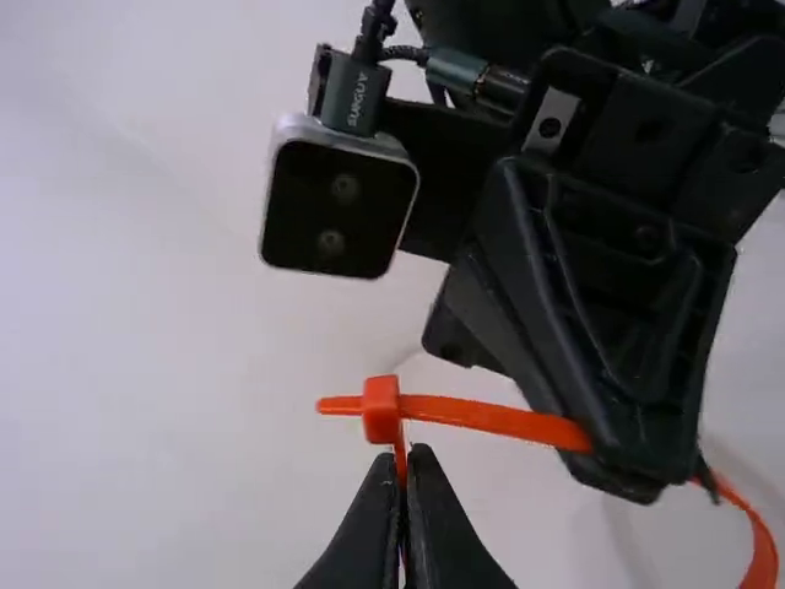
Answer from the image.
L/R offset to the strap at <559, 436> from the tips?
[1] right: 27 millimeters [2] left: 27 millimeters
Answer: 1
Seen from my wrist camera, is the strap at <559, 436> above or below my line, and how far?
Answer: Up: 15 millimeters.
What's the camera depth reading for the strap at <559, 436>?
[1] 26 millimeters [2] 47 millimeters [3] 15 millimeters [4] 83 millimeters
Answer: 4
